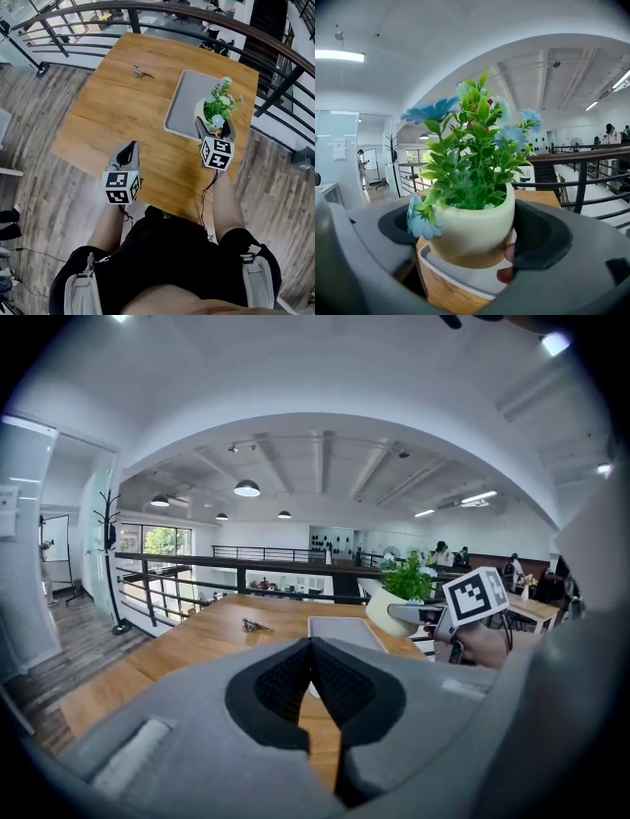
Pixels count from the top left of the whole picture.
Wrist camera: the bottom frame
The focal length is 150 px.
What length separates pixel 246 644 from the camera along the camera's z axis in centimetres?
47.9

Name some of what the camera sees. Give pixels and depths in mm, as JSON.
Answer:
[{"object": "pot", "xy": [382, 607], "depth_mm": 291}]

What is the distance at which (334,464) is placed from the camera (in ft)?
14.097

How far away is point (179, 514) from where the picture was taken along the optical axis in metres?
4.540

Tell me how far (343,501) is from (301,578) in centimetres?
442.0

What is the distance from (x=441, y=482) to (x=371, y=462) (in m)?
2.477

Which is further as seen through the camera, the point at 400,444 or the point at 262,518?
the point at 262,518

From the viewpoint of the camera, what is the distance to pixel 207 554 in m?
6.803

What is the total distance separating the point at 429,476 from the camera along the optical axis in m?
3.463

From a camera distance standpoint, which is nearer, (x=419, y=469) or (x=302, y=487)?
(x=419, y=469)

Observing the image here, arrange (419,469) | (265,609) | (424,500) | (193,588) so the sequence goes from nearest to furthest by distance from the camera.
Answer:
(265,609) < (419,469) < (424,500) < (193,588)

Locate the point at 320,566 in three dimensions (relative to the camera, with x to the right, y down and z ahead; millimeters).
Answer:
(57, 20, 1061)

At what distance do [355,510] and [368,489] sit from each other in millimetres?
1484

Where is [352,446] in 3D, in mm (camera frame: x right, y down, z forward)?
(1043, -3111, 3255)

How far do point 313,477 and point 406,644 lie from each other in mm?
5968

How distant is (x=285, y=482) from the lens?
212.23 inches

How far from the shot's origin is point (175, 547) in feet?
17.285

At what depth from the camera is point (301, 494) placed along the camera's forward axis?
22.037 feet
